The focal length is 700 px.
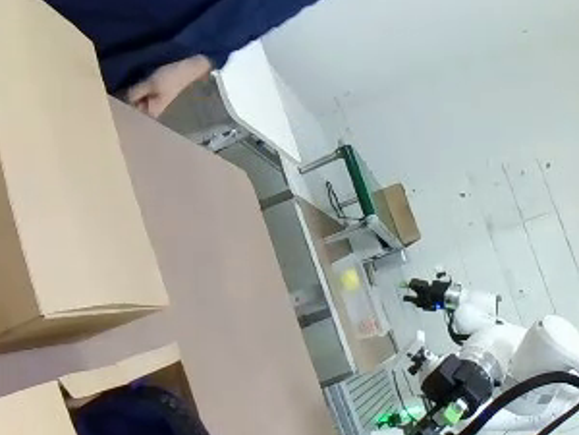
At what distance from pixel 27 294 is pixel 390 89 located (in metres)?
3.294

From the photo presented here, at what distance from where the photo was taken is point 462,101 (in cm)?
341.1

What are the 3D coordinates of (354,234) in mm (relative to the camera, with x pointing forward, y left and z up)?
(2435, -224, -59)

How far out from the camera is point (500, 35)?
3.325 m

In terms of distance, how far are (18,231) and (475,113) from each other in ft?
10.591

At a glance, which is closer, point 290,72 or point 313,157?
point 313,157

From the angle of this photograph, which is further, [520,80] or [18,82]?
[520,80]

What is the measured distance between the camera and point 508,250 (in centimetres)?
322.3

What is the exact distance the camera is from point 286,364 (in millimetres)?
1079

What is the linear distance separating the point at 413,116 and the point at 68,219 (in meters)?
3.162

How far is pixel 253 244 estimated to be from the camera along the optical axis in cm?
115.0

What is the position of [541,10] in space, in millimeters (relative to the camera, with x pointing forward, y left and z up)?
(3154, -1185, 1030)

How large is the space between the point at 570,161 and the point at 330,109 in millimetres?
1240

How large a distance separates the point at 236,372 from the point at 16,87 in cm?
53.1

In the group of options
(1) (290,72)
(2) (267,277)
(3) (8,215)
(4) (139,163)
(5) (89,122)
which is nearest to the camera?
(3) (8,215)

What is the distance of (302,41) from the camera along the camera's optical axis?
305.6 cm

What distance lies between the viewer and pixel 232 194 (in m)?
1.151

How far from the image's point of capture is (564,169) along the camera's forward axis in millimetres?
3211

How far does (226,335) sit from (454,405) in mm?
331

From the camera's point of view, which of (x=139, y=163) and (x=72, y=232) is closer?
(x=72, y=232)

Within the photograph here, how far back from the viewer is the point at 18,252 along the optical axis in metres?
0.383

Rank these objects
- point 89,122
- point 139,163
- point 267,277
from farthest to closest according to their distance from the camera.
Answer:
1. point 267,277
2. point 139,163
3. point 89,122

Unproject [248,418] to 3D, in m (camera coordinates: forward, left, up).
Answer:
(0.845, 0.055, -0.247)
